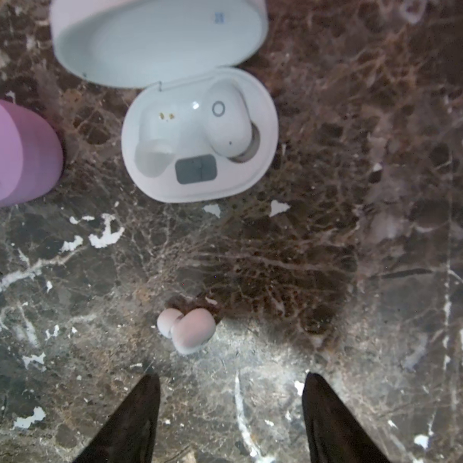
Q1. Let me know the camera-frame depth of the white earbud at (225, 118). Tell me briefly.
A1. The white earbud at (225, 118) sits about 0.08 m away.

